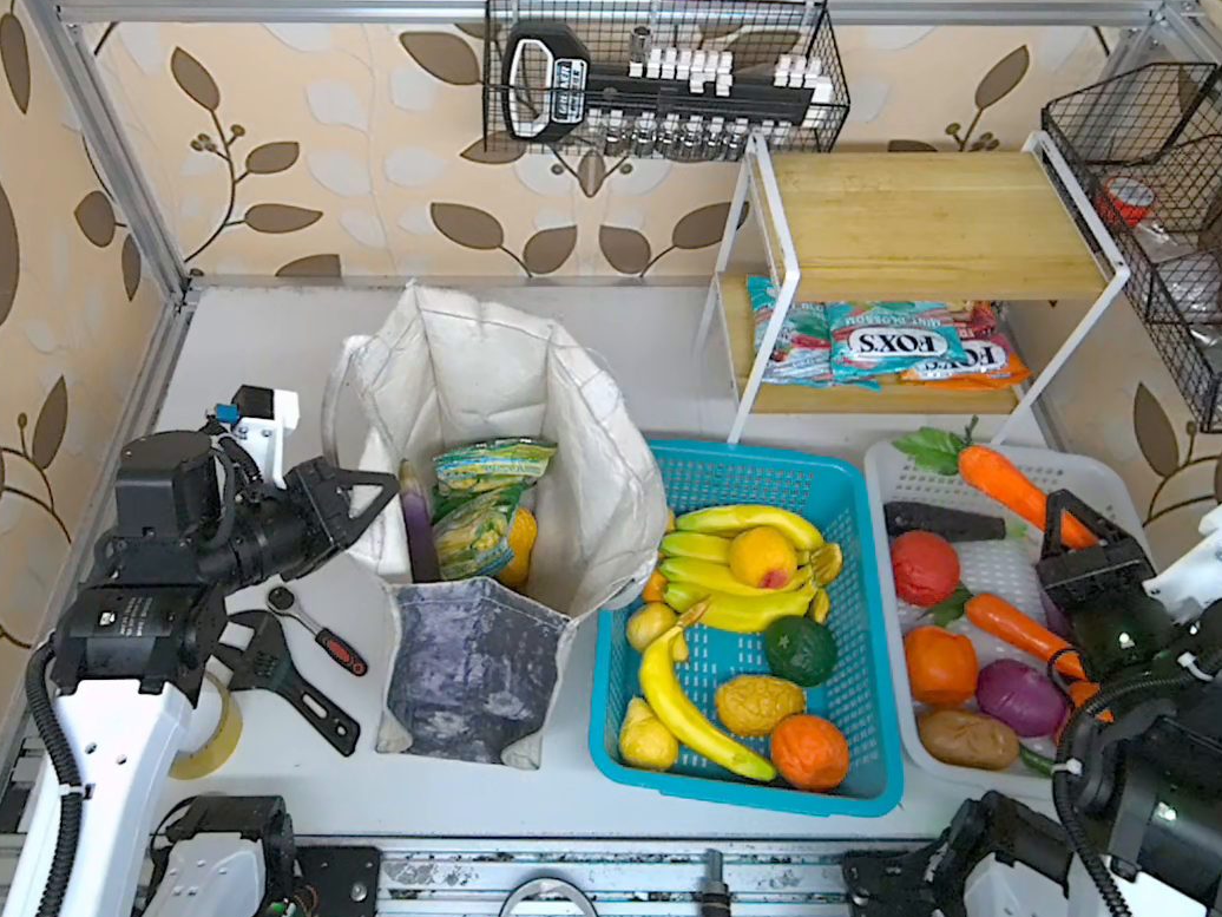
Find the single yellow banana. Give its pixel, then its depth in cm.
(656, 672), 80.5 cm
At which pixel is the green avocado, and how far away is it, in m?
(800, 652), 0.831 m
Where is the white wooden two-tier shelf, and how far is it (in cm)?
(852, 285), 76.2 cm
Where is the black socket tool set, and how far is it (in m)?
(676, 99), 0.843 m
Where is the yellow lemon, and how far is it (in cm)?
(654, 619), 86.0 cm
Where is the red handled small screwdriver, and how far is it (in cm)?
(326, 639), 89.3 cm
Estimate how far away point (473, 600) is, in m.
0.652
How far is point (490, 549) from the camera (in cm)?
84.8
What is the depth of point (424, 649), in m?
0.697
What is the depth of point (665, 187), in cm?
113.5
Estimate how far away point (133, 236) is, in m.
1.173
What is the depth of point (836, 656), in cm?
84.8
